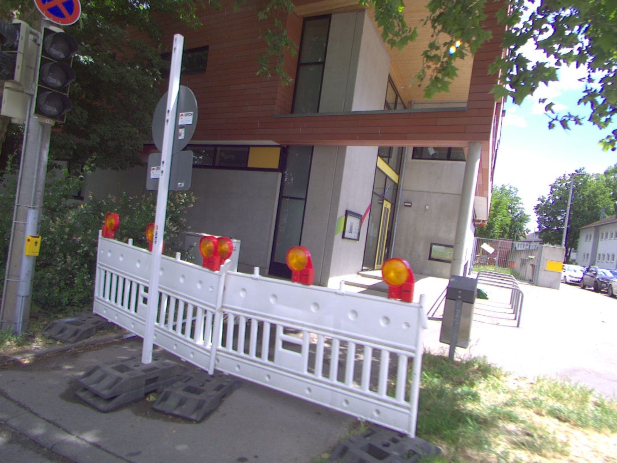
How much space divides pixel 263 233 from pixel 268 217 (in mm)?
453

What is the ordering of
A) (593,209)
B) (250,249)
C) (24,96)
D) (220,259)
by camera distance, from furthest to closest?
(593,209)
(250,249)
(24,96)
(220,259)

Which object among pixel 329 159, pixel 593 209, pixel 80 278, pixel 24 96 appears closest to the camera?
pixel 24 96

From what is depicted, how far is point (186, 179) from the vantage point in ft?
10.6

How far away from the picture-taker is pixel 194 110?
3246 millimetres

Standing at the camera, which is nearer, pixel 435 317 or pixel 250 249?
pixel 435 317

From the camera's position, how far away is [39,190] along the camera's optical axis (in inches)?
153

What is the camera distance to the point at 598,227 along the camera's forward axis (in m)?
55.4

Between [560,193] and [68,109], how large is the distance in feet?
243

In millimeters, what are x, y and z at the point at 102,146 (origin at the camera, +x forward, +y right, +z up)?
(9054, -4904, 1953)

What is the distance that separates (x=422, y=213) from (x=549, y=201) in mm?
60680

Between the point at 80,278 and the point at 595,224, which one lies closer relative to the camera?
the point at 80,278

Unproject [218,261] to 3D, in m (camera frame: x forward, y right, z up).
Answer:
(3.46, -0.83, -0.26)

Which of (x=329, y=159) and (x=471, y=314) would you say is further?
(x=329, y=159)

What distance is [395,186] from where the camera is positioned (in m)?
16.0

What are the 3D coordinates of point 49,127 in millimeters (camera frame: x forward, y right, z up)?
(3970, -2701, 1047)

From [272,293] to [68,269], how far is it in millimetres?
4775

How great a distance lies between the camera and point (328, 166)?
1021 cm

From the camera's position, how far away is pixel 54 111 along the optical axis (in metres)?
3.74

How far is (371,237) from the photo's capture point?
16.3 m

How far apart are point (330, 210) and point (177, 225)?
495 cm

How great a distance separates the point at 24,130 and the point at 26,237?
1.02 m

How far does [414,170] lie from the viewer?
621 inches
